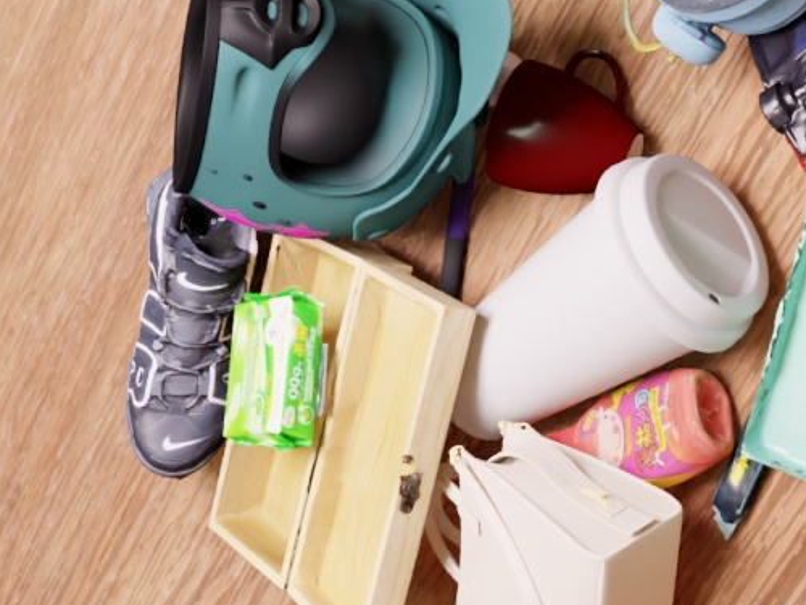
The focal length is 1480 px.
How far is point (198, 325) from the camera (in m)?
1.068
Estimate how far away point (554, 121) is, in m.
0.948
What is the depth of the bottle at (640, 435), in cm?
96.6
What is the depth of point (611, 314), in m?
0.889
